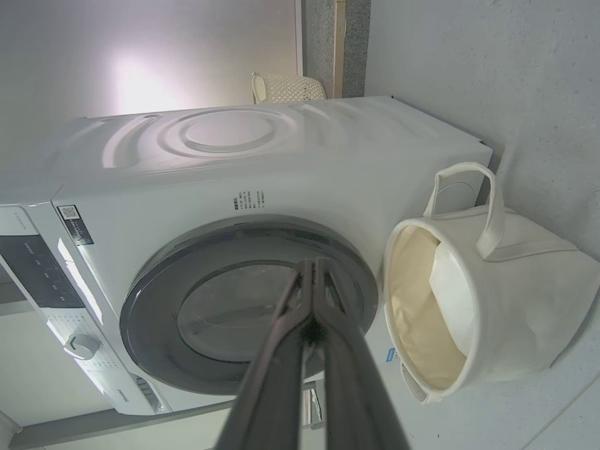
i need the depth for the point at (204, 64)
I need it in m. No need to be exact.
The point at (204, 64) sits about 1.18m away.

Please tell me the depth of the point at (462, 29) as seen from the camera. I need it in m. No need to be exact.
0.61m from the camera.

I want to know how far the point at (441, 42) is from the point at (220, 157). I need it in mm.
I get 569mm.

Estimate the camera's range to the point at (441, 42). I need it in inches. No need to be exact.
It's about 26in away.

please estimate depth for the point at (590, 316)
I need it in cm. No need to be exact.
Depth: 42cm.

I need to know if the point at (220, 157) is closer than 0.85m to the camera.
Yep.

